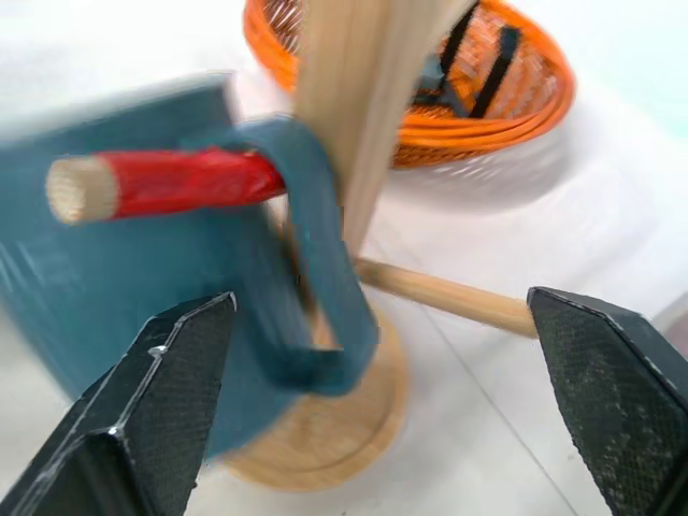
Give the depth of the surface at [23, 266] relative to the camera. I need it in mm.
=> approx. 90 millimetres
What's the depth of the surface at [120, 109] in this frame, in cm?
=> approx. 8.5 centimetres
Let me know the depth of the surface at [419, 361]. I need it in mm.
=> approx. 237 millimetres
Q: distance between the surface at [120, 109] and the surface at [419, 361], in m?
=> approx. 0.198 metres
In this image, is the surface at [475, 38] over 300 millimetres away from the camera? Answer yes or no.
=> yes
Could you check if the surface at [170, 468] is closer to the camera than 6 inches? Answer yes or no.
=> yes
